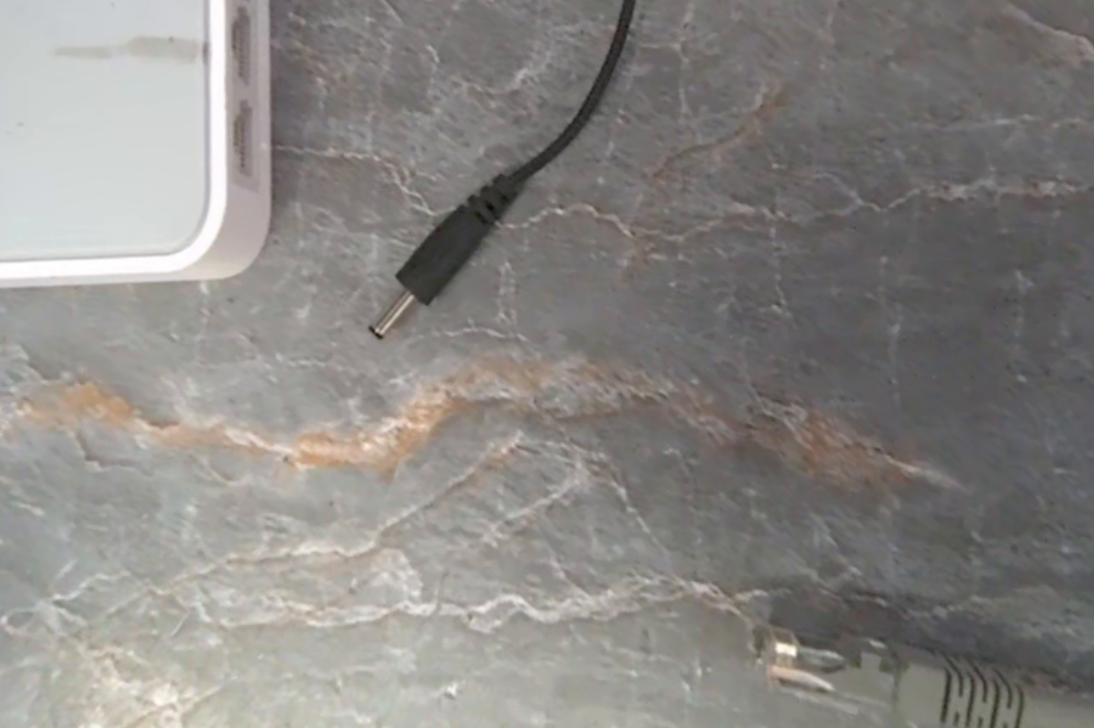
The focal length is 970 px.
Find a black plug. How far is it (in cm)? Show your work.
Pixel: (462, 232)
Edge pixels: (373, 333), (511, 175)
Apparent span = sqrt((511 - 373)^2 + (333 - 175)^2) = 210 px
Physical span: about 3.7 cm
Depth = focal length * physical span / apparent span = 970 * 3.7 / 210 = 17.1 cm
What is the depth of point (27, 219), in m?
0.162
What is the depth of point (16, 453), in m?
0.182
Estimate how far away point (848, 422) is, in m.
0.177
